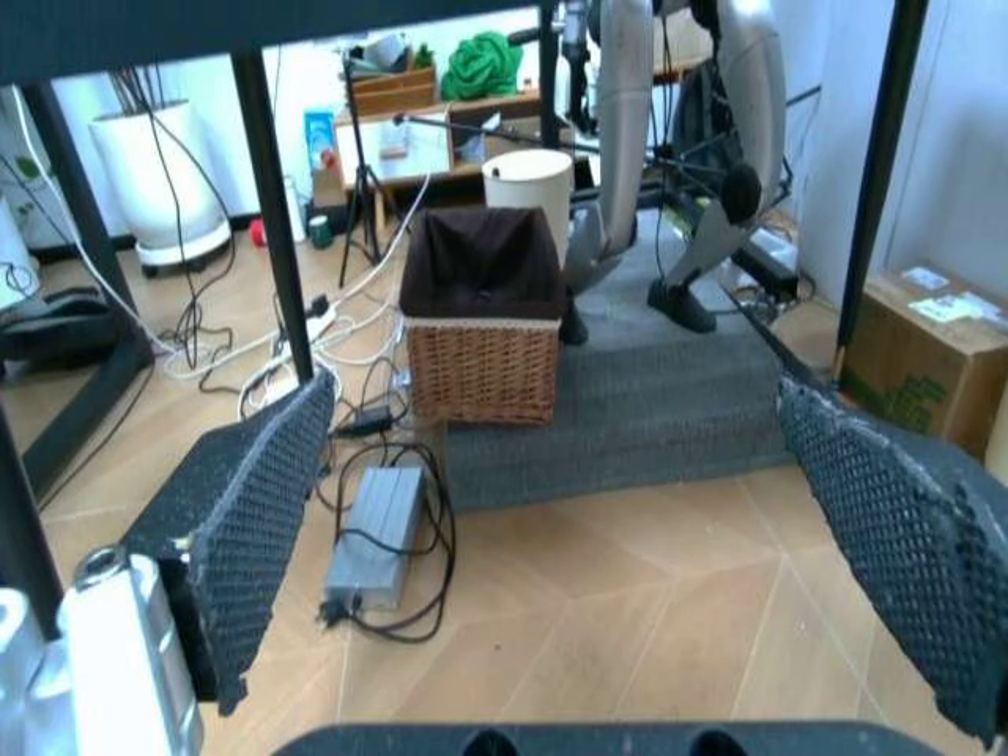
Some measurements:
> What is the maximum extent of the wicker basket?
11.5 in
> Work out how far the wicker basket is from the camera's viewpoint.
38.8 in
